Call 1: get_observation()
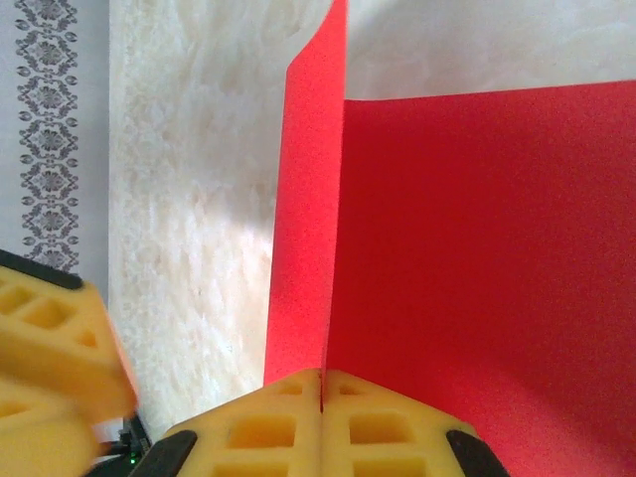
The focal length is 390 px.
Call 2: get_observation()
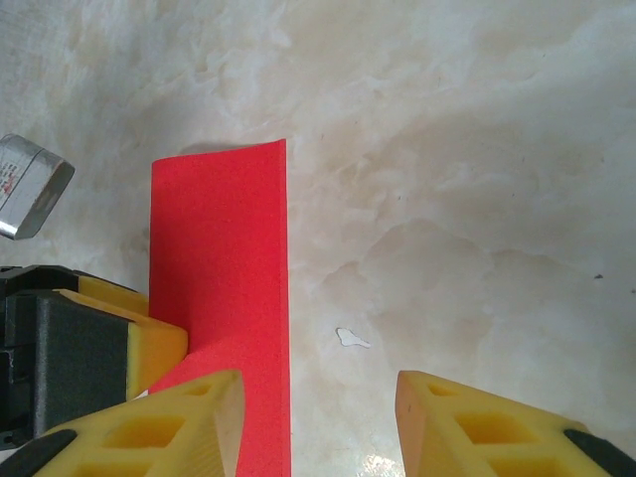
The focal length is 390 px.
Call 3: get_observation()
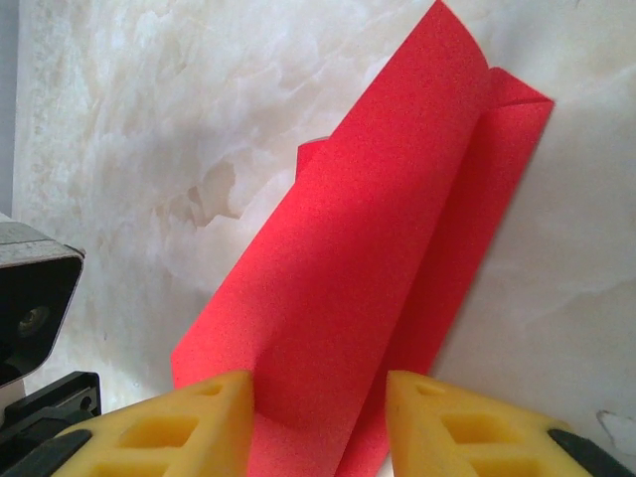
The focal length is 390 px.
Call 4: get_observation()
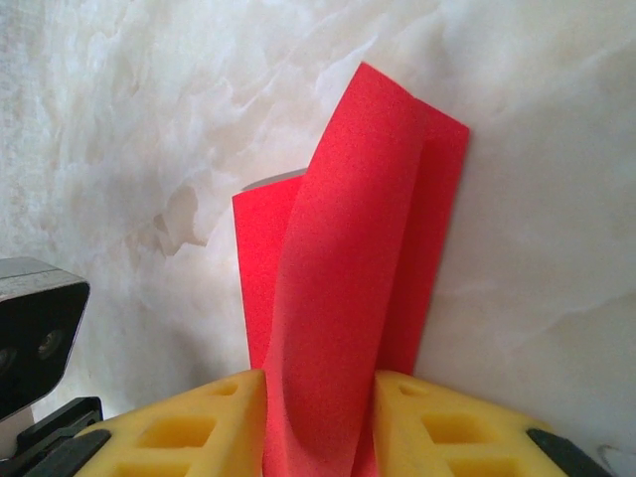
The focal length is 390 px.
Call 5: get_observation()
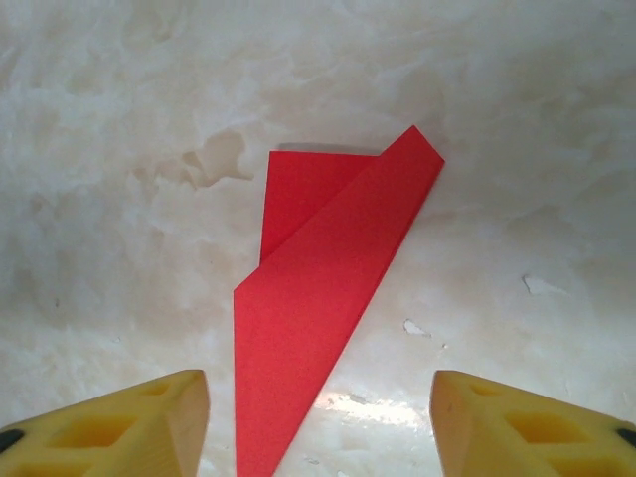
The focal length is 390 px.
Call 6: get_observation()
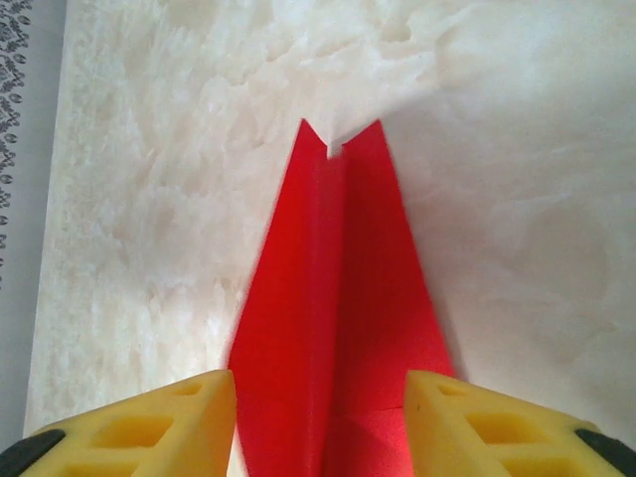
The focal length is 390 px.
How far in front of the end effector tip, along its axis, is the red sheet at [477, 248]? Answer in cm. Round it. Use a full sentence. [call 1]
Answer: The remaining forward travel before the fingers are even with the red sheet at [477, 248] is 2 cm.
